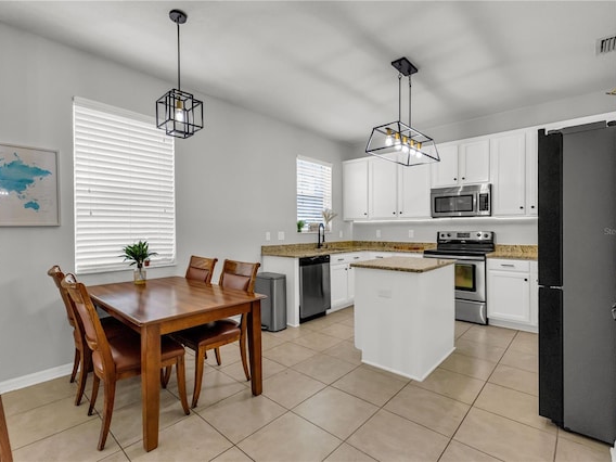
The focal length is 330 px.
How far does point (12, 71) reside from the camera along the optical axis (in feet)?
8.27

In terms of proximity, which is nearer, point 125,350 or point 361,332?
point 125,350

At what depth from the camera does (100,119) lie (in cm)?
301

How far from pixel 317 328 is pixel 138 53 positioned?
3453 mm

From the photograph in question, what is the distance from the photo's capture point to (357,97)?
4.01 meters

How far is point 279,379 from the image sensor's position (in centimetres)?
276

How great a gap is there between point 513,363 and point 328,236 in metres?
3.25

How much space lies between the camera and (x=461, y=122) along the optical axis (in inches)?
196

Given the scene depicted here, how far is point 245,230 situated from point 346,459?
2.98 metres

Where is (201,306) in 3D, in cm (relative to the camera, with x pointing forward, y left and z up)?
(215, 70, -49)

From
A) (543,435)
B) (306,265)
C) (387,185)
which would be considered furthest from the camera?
(387,185)

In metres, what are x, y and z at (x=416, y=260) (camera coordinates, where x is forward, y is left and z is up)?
(3.22, -1.04, -0.29)

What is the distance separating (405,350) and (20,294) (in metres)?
3.15

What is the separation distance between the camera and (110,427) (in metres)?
2.06

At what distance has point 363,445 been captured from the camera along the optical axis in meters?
1.93

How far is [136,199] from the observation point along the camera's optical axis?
3278mm

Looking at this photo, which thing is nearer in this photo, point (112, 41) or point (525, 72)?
point (112, 41)

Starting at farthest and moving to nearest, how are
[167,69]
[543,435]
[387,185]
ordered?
[387,185] > [167,69] > [543,435]

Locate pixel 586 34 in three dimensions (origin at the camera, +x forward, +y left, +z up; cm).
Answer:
(277, -224, 159)

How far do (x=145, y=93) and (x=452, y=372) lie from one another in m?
3.91

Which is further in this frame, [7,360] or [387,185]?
[387,185]

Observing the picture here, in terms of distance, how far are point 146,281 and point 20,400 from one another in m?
1.22

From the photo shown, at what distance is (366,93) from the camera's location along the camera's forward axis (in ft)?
12.9
